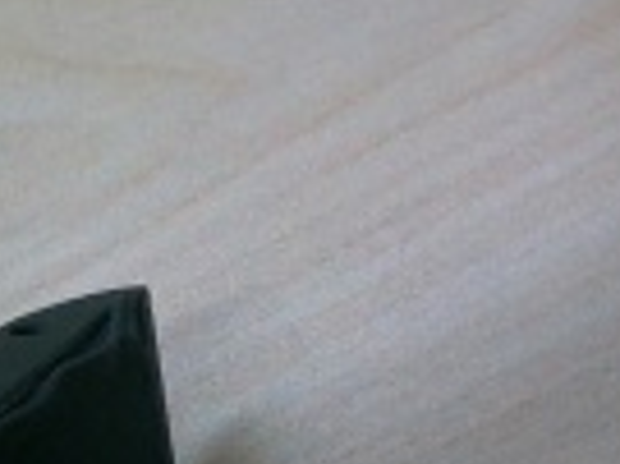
1. Give me the depth of the surface at <89, 204>. Use centimetres. Just the number.
12.4
2. Find the depth of the surface at <434, 48>. Use centimetres. Just the number.
12.5
3. camera to the surface at <420, 6> distance pls
Use centimetres. Just the number.
12.8
4. Depth reading at the surface at <355, 401>? Use centimetres. Just the number.
10.5
5. Looking at this photo, what's the depth of the surface at <613, 98>? Use centimetres. Just the number.
11.6
6. Range to the surface at <567, 153>? Use centimetres. Just the number.
11.4
7. What's the z-distance of the surface at <332, 149> from the camera? Use centimetres. Just the number.
12.1
